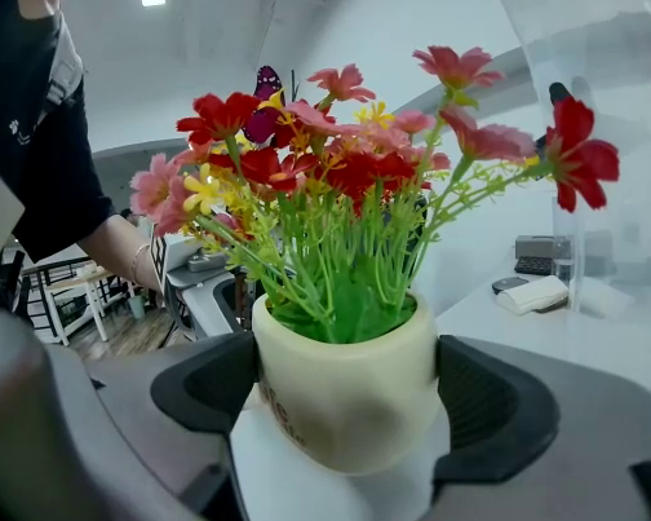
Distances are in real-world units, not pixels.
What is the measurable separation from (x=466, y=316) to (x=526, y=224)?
1.891 ft

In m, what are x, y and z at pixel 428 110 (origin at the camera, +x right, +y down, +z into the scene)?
(0.506, -0.751, 0.734)

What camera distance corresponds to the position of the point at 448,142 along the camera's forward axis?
27.99 inches

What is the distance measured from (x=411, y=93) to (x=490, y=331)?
100.2cm

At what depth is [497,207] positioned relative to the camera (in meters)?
0.601

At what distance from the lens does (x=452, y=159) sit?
717 millimetres

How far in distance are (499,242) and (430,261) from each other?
389mm

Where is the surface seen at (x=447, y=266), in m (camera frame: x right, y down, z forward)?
(0.626, 0.044, 0.896)

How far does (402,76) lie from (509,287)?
1.033 meters

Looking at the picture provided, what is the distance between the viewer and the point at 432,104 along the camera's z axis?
0.679 metres

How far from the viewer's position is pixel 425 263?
3.338 feet

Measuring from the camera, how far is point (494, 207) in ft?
2.020

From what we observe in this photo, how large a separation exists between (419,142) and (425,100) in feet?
0.769

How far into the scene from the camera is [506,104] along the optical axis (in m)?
0.424

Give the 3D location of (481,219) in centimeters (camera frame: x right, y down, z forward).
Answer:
(67.1, -16.8, 68.0)

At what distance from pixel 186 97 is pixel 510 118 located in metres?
3.026

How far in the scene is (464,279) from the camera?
823mm

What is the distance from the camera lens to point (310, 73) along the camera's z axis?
4.636ft
